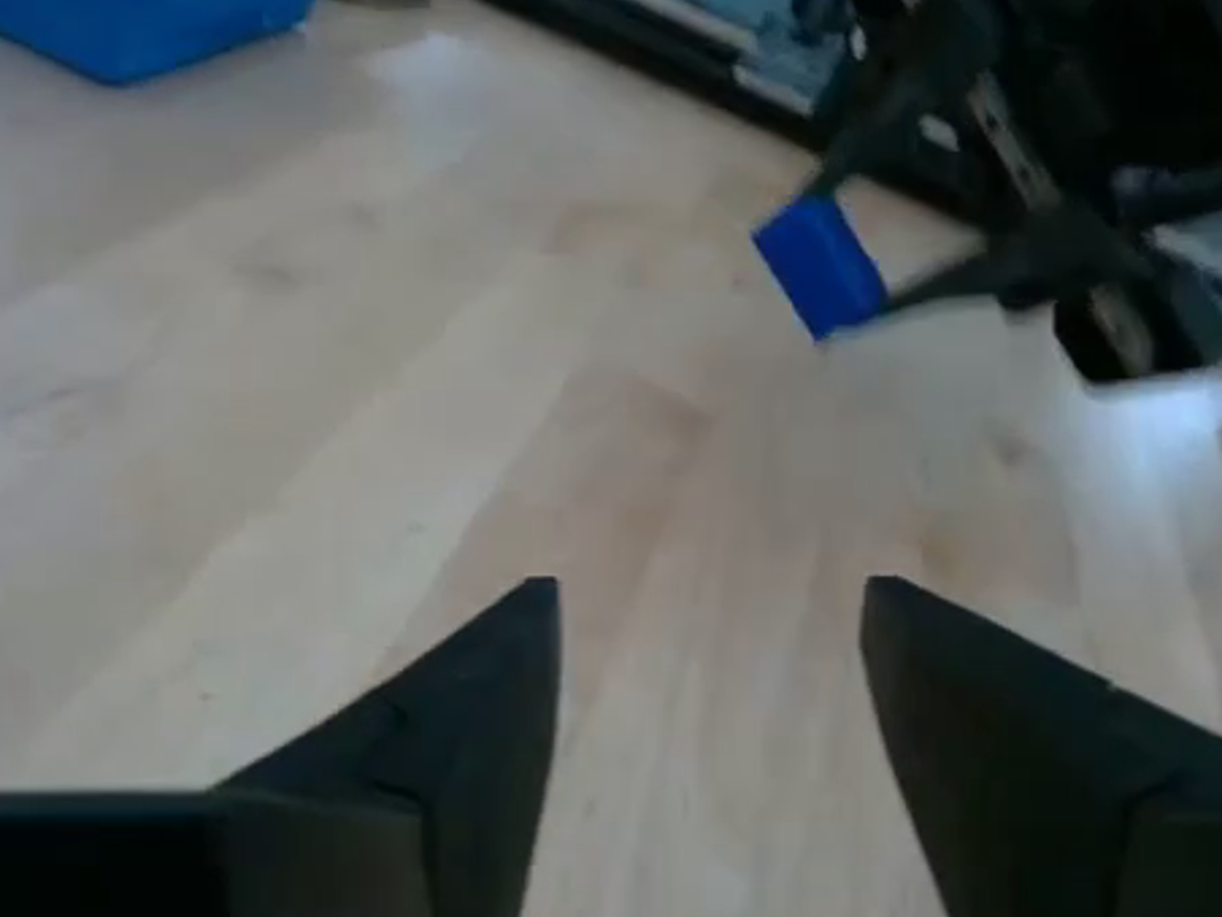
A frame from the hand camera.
1. Does the blue block @ (820, 263) measure less than 1.4 inches from side to side? (yes/no)
yes
